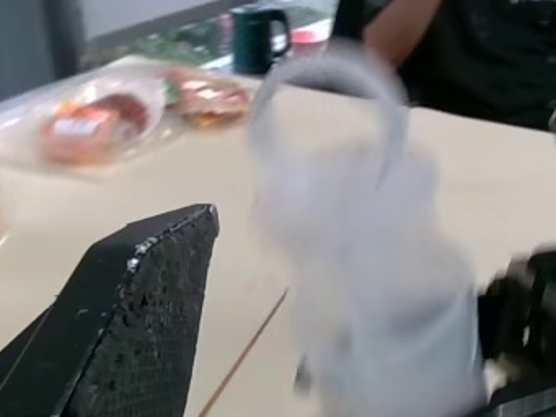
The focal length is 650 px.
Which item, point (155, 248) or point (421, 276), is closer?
point (155, 248)

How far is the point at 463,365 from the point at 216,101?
1.826 feet

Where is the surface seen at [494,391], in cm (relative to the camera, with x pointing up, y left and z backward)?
(-4.2, -5.0, -14.5)

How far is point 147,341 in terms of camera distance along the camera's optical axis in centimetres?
7.9

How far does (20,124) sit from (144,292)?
1.824ft

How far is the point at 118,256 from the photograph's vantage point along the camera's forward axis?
0.261 ft

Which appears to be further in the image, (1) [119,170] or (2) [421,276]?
(1) [119,170]

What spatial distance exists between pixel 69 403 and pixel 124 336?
0.44 inches

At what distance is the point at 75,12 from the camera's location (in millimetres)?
1007

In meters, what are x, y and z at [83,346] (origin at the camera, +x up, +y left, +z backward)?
(-0.014, 0.019, -0.067)

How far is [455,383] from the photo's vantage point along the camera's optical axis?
0.138 meters

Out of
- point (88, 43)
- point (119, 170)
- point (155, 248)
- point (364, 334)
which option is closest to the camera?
point (155, 248)

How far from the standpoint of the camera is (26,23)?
101.7cm

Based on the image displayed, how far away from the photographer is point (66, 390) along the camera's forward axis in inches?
2.47

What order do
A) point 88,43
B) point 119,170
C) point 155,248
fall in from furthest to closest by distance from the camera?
point 88,43
point 119,170
point 155,248

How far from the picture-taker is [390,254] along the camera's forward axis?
13.3 cm

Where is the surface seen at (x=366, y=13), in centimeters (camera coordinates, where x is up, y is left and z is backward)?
(35.6, -16.0, -115.4)

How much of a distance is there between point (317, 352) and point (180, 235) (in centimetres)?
5.7

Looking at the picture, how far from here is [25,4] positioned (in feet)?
3.297

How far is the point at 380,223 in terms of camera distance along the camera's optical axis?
0.432 ft

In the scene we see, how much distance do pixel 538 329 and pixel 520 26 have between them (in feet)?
3.285

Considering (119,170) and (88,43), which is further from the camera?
(88,43)

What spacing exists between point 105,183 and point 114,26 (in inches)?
23.36
